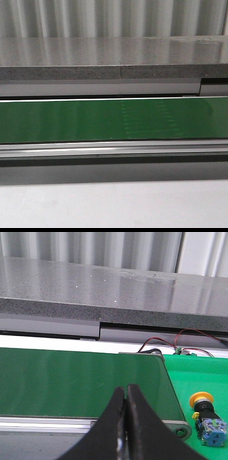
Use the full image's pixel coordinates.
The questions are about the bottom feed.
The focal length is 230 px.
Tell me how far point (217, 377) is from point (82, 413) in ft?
1.039

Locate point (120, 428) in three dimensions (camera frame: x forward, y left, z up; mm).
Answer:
(77, -2, -27)

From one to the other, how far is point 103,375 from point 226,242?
97.9 cm

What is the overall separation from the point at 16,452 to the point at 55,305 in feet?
1.049

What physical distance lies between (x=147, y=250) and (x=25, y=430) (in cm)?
96.4

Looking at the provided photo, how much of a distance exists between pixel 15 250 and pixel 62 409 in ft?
3.230

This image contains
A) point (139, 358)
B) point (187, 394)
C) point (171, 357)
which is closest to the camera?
point (139, 358)

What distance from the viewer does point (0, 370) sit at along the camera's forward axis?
328 millimetres

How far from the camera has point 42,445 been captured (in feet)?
0.933

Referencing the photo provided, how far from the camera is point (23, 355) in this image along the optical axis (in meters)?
0.366

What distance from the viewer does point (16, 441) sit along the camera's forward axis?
0.909 feet

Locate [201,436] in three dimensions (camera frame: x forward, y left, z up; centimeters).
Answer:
(32.4, -12.1, -12.4)

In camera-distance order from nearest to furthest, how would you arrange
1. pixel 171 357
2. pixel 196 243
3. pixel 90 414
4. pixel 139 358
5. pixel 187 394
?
1. pixel 90 414
2. pixel 139 358
3. pixel 187 394
4. pixel 171 357
5. pixel 196 243

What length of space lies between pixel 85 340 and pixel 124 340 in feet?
0.311

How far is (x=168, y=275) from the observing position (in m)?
0.977

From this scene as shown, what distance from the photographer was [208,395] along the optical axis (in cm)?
36.5

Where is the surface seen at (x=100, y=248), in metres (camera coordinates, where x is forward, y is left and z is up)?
(1.031, 0.057, 0.431)

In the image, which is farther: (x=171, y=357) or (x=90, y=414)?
(x=171, y=357)

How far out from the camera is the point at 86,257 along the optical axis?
103.5 cm

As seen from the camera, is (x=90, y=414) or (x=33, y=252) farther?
(x=33, y=252)

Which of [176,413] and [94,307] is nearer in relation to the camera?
[176,413]

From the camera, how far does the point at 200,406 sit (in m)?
0.352

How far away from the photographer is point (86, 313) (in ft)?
1.745
